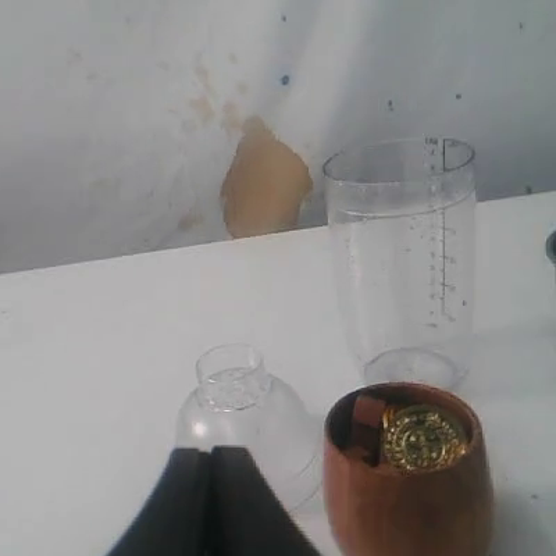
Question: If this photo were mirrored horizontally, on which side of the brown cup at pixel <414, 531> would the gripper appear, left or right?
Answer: right

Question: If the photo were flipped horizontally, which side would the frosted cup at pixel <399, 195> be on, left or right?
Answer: left

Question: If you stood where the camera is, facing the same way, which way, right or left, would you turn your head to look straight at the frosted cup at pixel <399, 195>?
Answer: right

